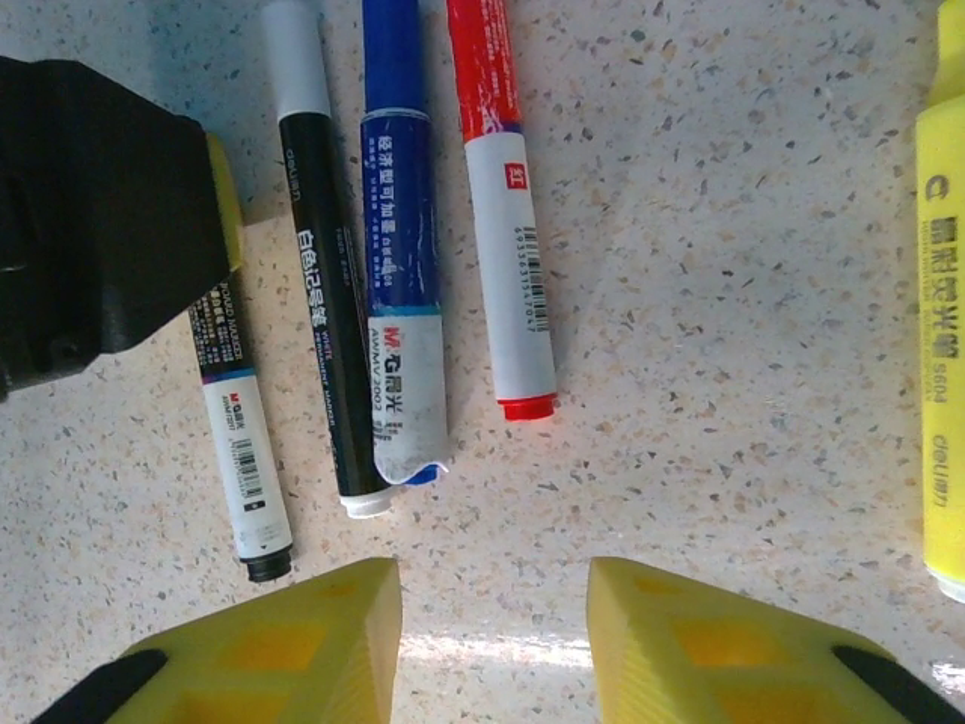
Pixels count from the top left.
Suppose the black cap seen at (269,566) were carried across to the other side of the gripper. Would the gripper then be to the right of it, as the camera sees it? No
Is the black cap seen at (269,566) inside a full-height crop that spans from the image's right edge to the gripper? No
